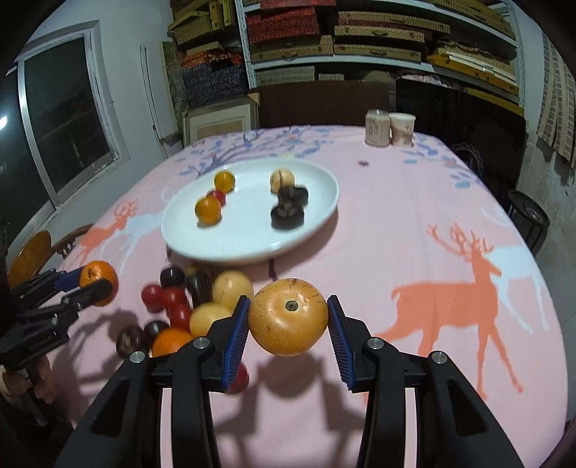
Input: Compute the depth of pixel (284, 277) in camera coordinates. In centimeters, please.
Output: 23.2 cm
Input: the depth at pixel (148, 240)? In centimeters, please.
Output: 30.9 cm
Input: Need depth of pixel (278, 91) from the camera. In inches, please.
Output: 46.1 in
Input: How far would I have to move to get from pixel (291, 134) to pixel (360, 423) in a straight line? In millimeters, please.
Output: 677 mm
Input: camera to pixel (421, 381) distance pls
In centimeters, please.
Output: 6.0 cm
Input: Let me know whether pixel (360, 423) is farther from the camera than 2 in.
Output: Yes
